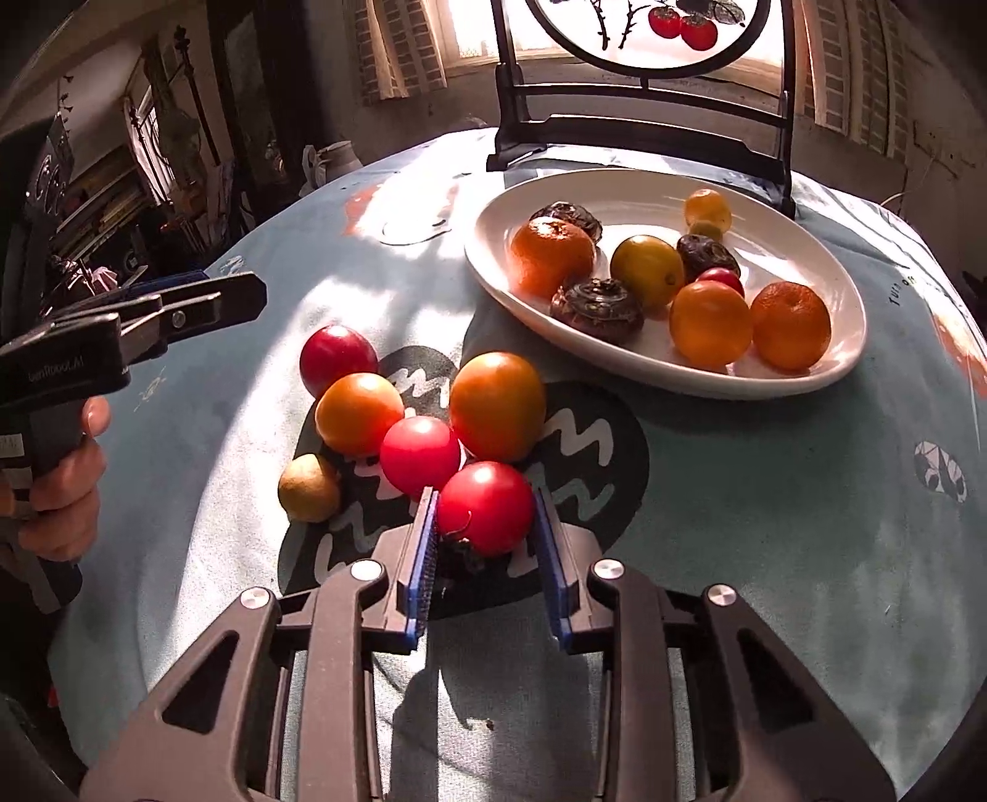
How wide is the red tomato, so I know how far to open the claw?
Answer:
3 cm
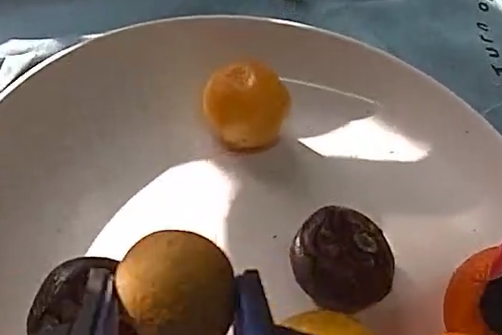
How wide is the small yellow-orange fruit seen at (244, 104), so I know how far to open the claw?
Answer:
4 cm
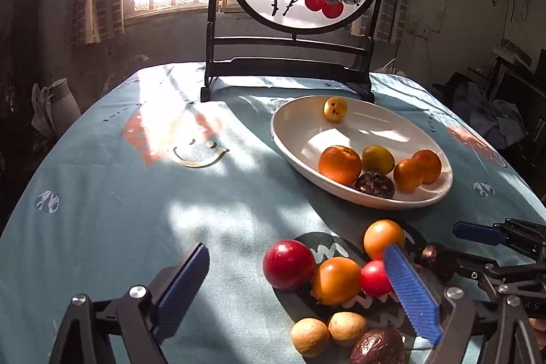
How wide is the red plum, so I know how far to open the claw?
Answer:
4 cm
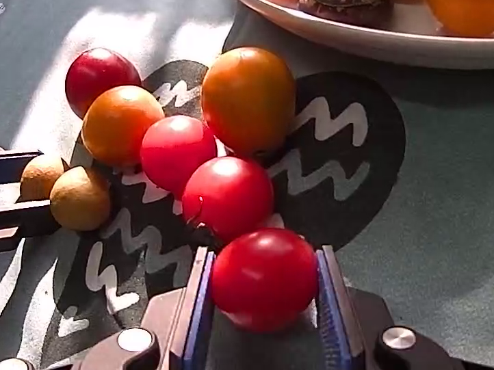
How wide is the red fruit, so I know how far to open the claw?
Answer:
3 cm
